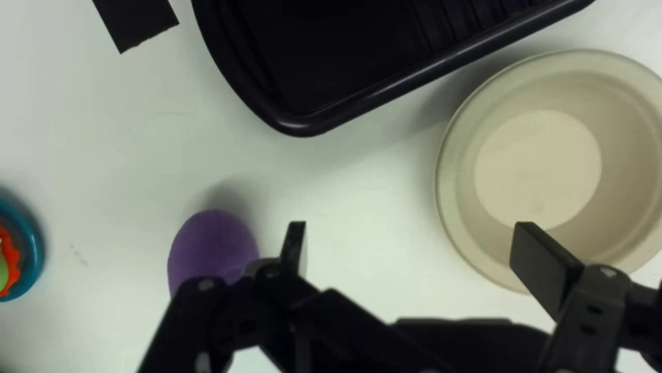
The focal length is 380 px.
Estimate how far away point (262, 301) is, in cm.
11.0
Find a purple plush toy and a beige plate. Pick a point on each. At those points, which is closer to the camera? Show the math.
Purple plush toy: pixel (214, 247), depth: about 24.5 cm
Beige plate: pixel (550, 157), depth: about 27.3 cm
Compare the depths: 24.5 < 27.3
Closer: purple plush toy
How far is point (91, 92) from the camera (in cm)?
27.8
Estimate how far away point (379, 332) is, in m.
0.084
